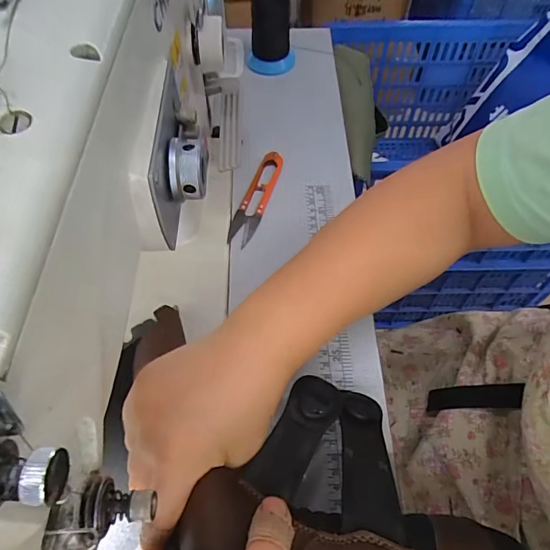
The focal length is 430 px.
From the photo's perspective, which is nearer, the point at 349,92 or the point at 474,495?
the point at 474,495

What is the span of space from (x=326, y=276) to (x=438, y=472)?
33.6cm

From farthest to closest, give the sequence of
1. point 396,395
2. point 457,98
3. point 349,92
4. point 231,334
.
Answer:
1. point 457,98
2. point 349,92
3. point 396,395
4. point 231,334

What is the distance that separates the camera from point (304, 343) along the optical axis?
26.3 centimetres

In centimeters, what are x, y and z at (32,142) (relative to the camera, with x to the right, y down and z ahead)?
(-8.4, -4.6, 15.4)

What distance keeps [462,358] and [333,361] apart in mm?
240

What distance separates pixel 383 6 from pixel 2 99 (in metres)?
1.873

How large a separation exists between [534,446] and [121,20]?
0.340 metres

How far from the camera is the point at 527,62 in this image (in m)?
0.880

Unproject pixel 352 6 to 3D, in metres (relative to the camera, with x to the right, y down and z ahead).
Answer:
(0.297, -1.020, 1.672)

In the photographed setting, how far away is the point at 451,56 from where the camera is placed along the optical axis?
0.993 m

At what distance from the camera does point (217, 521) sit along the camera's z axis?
0.221 meters

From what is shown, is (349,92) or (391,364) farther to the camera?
(349,92)

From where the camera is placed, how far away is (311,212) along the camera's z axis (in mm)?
431

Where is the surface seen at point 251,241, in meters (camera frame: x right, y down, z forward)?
(-0.022, -0.032, 0.413)

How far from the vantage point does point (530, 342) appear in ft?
1.506

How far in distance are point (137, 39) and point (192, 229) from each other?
197 mm

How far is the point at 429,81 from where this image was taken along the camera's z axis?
3.368ft

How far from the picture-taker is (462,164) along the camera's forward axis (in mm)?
301

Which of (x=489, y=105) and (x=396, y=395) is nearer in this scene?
(x=396, y=395)

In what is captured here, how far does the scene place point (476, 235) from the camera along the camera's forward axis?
0.316m

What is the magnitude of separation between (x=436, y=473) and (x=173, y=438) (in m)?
0.368

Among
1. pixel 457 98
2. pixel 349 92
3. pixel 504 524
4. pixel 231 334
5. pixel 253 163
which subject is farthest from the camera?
pixel 457 98
